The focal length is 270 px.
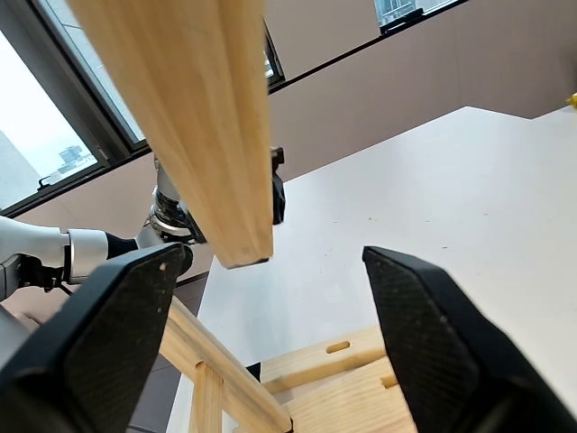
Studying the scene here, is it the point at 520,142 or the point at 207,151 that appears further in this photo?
the point at 520,142

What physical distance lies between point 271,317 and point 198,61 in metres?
0.40

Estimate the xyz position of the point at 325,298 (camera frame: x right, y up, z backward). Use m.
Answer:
(0.063, -0.100, -0.421)

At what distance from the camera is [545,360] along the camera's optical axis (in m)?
0.25

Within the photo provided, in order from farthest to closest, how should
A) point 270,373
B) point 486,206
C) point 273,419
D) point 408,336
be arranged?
point 486,206, point 270,373, point 273,419, point 408,336

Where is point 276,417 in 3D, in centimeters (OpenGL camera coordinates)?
(-0.7, -17.5, -26.1)

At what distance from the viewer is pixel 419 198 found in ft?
1.74

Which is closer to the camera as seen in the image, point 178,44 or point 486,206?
point 178,44

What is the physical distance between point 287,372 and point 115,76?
332 millimetres

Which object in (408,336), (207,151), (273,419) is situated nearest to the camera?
(408,336)

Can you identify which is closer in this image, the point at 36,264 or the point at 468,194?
the point at 36,264

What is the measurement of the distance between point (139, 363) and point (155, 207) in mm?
290

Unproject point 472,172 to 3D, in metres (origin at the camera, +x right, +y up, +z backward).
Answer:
(0.361, 0.115, -0.525)

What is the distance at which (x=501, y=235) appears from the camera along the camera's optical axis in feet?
1.26

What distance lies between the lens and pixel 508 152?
0.53 m

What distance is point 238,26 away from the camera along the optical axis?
0.250 feet

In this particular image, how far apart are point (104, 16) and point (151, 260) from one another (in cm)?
6.4

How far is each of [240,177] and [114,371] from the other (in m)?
0.07

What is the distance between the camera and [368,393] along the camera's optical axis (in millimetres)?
273

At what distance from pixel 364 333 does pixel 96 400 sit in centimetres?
31.3

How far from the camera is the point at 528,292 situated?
1.012 feet

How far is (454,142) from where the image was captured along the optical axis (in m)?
0.64

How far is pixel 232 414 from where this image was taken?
0.798ft
